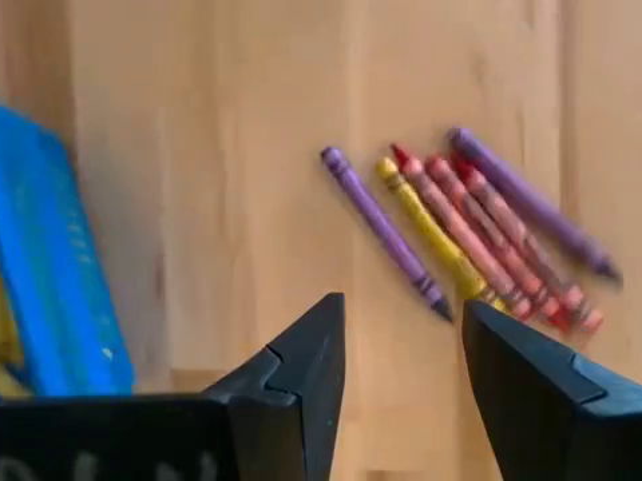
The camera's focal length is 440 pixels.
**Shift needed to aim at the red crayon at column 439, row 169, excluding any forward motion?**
right by 0.02 m, up by 0.02 m

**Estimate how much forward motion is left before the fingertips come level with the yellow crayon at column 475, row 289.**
0.06 m

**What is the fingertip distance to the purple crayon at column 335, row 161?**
0.10 m

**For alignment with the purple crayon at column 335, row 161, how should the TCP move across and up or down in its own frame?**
left by 0.03 m, up by 0.02 m

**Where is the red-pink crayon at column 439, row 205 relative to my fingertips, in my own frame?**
right by 0.02 m, up by 0.01 m, forward by 0.08 m

